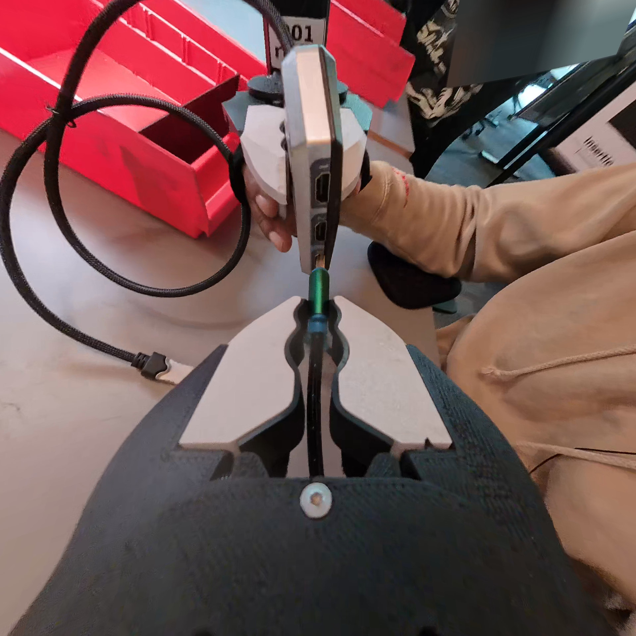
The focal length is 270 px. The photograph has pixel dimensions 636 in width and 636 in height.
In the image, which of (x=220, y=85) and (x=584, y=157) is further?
(x=584, y=157)

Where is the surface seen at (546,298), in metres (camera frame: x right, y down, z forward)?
(0.258, -0.022, 0.301)

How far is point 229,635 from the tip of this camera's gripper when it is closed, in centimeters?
12.0

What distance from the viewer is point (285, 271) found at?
33.6 centimetres

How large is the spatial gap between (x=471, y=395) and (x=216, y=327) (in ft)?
1.032

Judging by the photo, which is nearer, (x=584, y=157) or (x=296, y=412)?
(x=296, y=412)

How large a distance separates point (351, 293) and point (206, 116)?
0.899ft

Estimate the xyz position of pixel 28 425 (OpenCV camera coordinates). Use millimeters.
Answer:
(-208, 77, 191)

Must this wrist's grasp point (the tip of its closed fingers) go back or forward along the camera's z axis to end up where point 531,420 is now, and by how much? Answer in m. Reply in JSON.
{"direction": "forward", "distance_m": 0.151}

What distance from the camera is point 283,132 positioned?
0.158 meters

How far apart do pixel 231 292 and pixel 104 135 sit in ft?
0.536

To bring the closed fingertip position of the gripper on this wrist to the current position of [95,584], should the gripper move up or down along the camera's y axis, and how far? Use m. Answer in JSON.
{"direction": "down", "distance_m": 0.049}

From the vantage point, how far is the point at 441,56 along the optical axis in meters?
0.793

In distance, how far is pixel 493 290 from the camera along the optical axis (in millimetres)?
1913

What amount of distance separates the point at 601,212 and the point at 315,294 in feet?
1.173

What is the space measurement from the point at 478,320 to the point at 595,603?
0.275 meters

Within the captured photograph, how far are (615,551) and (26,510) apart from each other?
1.407 feet

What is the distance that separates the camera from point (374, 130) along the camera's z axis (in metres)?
0.550

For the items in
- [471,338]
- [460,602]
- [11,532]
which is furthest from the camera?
[471,338]

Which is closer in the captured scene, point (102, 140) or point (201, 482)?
point (201, 482)

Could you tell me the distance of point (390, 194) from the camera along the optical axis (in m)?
0.311

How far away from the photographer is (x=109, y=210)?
0.910ft

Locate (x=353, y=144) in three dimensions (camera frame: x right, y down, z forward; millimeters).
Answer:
(20, -95, 146)

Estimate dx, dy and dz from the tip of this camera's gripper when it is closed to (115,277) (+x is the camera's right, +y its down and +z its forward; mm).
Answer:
(-158, -22, 65)

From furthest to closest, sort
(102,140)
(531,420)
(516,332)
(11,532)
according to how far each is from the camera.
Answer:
(516,332)
(531,420)
(102,140)
(11,532)

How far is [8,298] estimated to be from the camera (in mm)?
216

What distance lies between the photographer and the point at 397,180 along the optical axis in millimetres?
312
